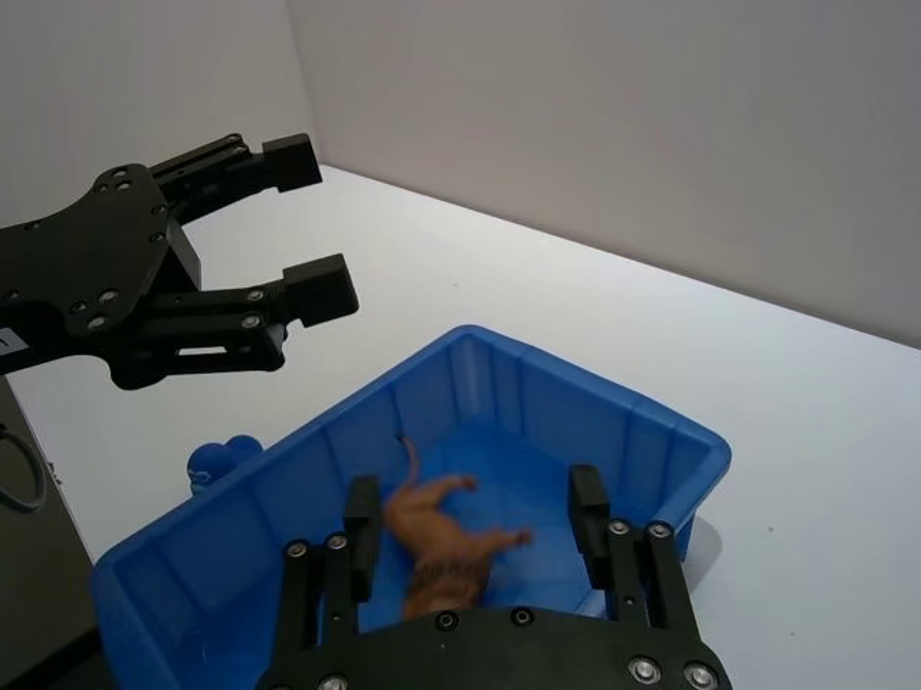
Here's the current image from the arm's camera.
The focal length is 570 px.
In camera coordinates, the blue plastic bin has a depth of 27.6cm.
